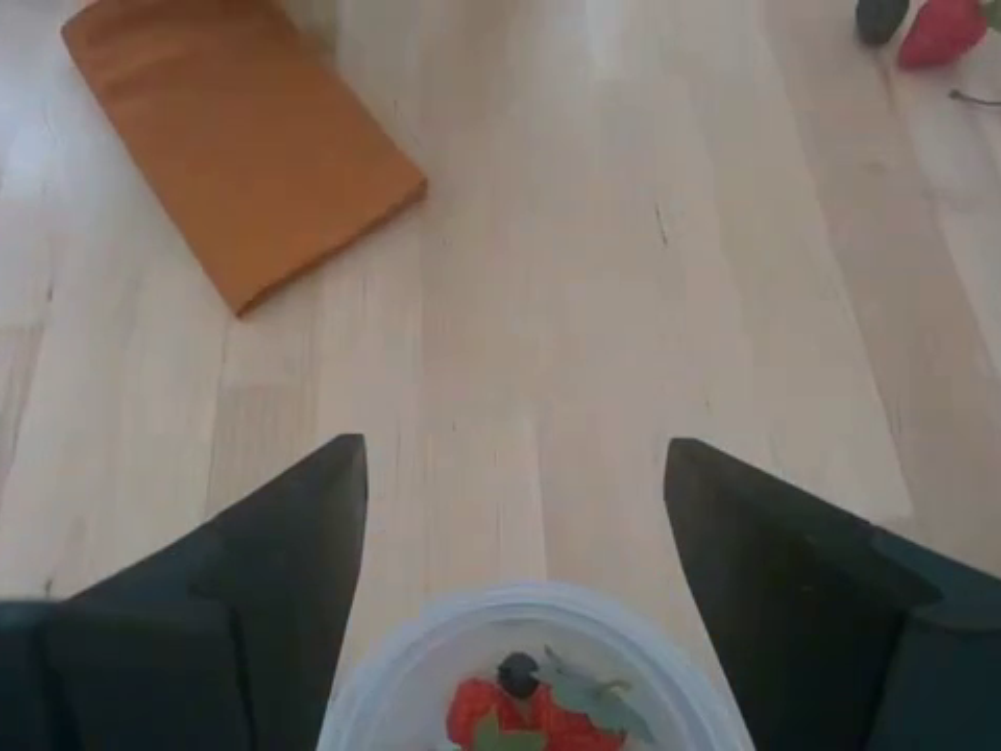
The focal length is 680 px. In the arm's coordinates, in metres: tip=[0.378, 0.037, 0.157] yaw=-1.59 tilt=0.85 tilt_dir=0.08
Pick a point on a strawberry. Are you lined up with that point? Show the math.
Strawberry: at (941, 38)
Spot straight below the gripper: (527, 586)
Offset right in the picture ~ 0.212 m
Offset up in the picture ~ 0.262 m
Picture right, in the arm's axes = (cos(yaw), sin(yaw)) = (cos(-1.59), sin(-1.59)) = (-0.019, -1.000)
Picture up, in the arm's axes = (-sin(yaw), cos(yaw)) = (1.000, -0.019)
Move = offset right * picture right + offset up * picture up = 0.212 * (-0.019, -1.000) + 0.262 * (1.000, -0.019) = (0.258, -0.217) m
Goal = tip + move = (0.378, 0.037) + (0.258, -0.217) = (0.636, -0.180) m
Length of the move = sqrt(0.258**2 + (-0.217)**2) = 0.337 m
Lined up (within 0.02 m)? 0.337 >= 0.02, so no
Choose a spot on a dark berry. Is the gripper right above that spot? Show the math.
Dark berry: at (520, 681)
Spot straight below the gripper: (527, 586)
Offset right in the picture ~ -0.005 m
Offset up in the picture ~ -0.019 m
Picture right, in the arm's axes = (cos(yaw), sin(yaw)) = (cos(-1.59), sin(-1.59)) = (-0.019, -1.000)
Picture up, in the arm's axes = (-sin(yaw), cos(yaw)) = (1.000, -0.019)
Move = offset right * picture right + offset up * picture up = -0.005 * (-0.019, -1.000) + (-0.019) * (1.000, -0.019) = (-0.019, 0.005) m
Goal = tip + move = (0.378, 0.037) + (-0.019, 0.005) = (0.359, 0.042) m
Length of the move = sqrt((-0.019)**2 + 0.005**2) = 0.01965 m
Lined up (within 0.02 m)? 0.01965 < 0.02, so yes
